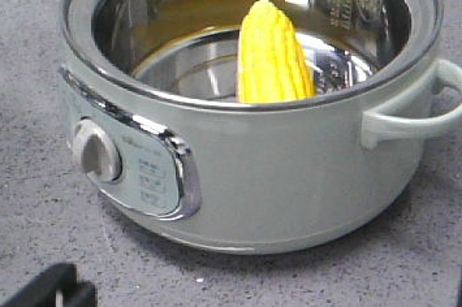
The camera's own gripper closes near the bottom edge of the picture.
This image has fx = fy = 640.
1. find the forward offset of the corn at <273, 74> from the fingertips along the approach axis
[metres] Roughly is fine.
0.30 metres.
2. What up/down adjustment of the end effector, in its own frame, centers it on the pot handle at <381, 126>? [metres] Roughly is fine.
Down by 0.05 metres.
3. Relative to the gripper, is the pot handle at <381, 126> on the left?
No.
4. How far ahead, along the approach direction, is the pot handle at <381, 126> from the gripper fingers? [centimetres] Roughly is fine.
22 centimetres.
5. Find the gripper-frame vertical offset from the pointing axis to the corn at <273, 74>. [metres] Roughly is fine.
Down by 0.04 metres.
